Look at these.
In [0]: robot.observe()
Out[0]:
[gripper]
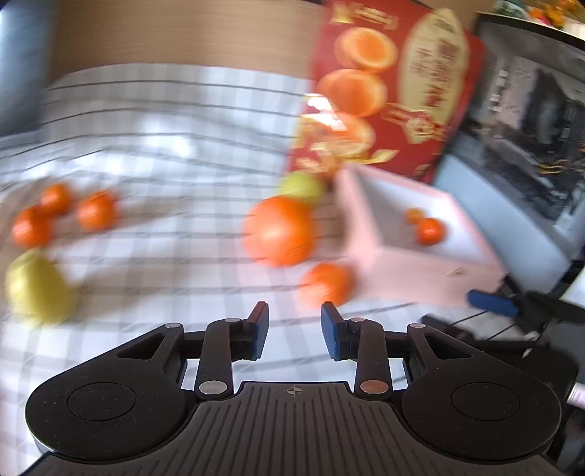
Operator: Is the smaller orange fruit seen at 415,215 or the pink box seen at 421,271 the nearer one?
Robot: In this photo, of the smaller orange fruit seen at 415,215 and the pink box seen at 421,271, the one closer to the camera is the pink box.
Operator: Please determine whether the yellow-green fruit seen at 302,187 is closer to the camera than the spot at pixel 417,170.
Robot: yes
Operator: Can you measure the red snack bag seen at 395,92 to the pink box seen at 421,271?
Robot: From the red snack bag seen at 395,92 to the pink box seen at 421,271 it is 25.4 cm.
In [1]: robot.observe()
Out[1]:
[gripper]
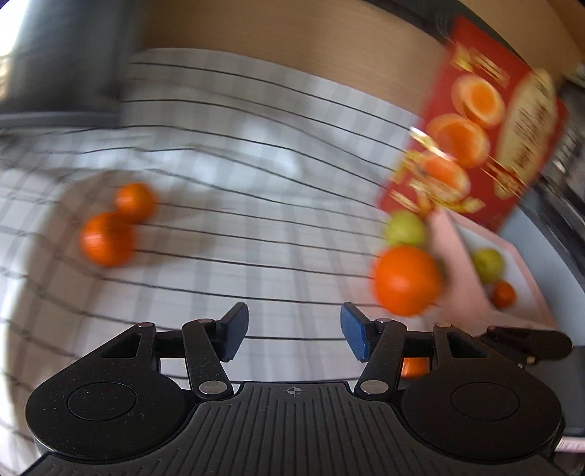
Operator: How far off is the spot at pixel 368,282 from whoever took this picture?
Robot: The spot at pixel 368,282 has a depth from the camera of 29.4 cm.
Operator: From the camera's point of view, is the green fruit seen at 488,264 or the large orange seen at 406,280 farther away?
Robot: For the large orange seen at 406,280 versus the green fruit seen at 488,264, the deeper object is the green fruit.
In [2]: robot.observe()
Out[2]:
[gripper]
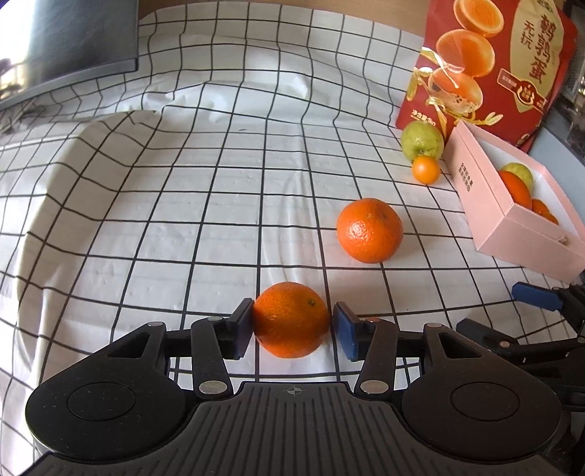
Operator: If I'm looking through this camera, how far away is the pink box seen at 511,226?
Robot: The pink box seen at 511,226 appears at a camera distance of 19.6 cm.
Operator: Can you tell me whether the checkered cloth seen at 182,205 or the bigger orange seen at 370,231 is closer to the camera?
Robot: In this photo, of the checkered cloth seen at 182,205 and the bigger orange seen at 370,231, the one closer to the camera is the bigger orange.
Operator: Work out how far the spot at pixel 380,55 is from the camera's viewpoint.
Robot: In camera coordinates, the spot at pixel 380,55 has a depth of 34.1 cm.
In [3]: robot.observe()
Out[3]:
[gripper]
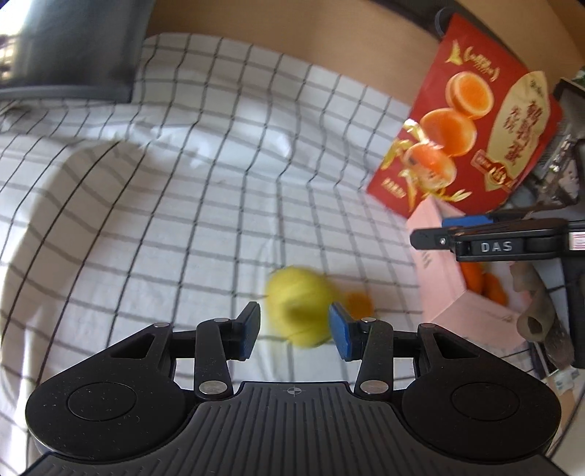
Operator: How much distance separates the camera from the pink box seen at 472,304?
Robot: The range from the camera to the pink box seen at 472,304 is 24.2 cm.
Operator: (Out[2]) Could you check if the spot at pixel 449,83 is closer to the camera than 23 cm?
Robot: no
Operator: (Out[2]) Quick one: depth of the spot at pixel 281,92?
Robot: The spot at pixel 281,92 sits 31.7 cm from the camera.
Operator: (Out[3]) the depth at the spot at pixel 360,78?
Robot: The distance from the camera to the spot at pixel 360,78 is 36.3 cm.
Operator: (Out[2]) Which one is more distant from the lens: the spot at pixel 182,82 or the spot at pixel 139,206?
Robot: Ranking the spot at pixel 182,82 and the spot at pixel 139,206 by depth, the farther comes out as the spot at pixel 182,82.
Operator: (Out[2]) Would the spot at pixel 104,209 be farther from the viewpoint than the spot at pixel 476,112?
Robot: no
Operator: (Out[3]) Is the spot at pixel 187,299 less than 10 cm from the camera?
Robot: no
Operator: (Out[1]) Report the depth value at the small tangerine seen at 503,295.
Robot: Looking through the camera, the small tangerine seen at 503,295 is about 32.1 cm away.
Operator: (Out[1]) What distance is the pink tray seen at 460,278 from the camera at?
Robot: The pink tray seen at 460,278 sits 27.4 cm from the camera.
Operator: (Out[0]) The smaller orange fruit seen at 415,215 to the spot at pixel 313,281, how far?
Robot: Measured in 3D, the distance from the smaller orange fruit seen at 415,215 to the spot at pixel 313,281 is 26.1 cm.
